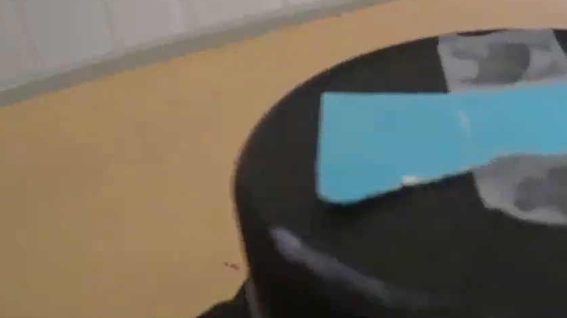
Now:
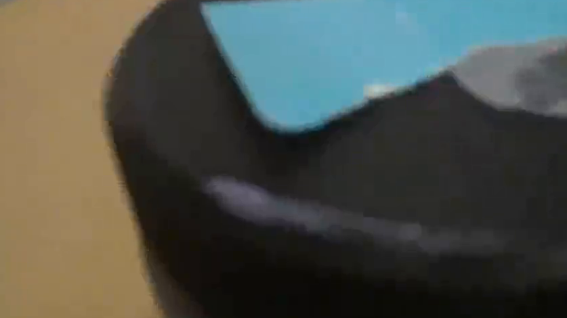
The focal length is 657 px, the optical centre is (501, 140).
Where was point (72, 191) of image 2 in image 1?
[69, 314]
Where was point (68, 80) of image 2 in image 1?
[129, 175]
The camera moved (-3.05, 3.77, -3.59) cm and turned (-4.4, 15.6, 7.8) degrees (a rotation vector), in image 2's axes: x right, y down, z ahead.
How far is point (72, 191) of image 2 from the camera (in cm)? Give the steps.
In image 1: (69, 314)
Lens distortion: too large to triangulate
Depth by eye: about 16.2 cm
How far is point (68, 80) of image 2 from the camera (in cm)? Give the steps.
In image 1: (129, 175)
Lens distortion: too large to triangulate
Depth by eye: about 20.9 cm
